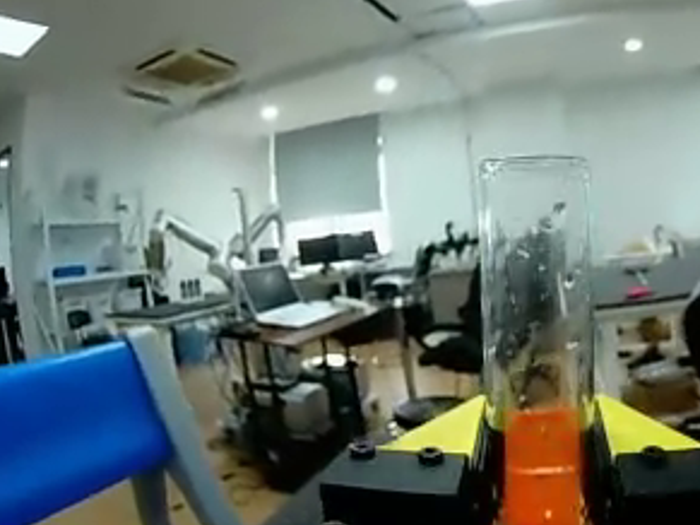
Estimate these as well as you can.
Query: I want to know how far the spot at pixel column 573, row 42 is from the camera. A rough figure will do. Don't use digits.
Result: Twelve feet
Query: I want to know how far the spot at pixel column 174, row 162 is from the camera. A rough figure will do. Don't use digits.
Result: Seventeen feet
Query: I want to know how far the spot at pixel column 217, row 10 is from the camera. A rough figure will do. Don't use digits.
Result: Ten feet
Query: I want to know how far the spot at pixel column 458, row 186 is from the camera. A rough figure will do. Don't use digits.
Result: Seventeen feet
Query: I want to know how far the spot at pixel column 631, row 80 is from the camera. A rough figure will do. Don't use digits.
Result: Fourteen feet
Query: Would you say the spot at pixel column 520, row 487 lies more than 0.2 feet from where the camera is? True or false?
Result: True
